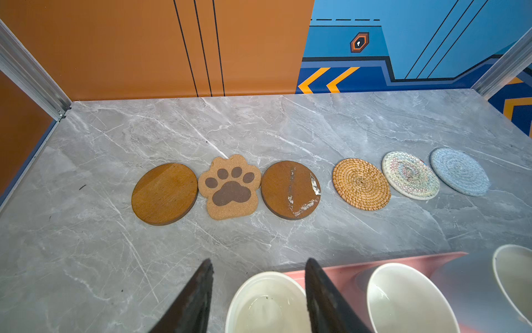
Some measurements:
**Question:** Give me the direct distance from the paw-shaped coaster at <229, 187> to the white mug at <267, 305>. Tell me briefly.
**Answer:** The paw-shaped coaster at <229, 187> and the white mug at <267, 305> are 17.7cm apart.

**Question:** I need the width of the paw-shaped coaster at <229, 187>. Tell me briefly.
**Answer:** The estimated width of the paw-shaped coaster at <229, 187> is 11.1cm.

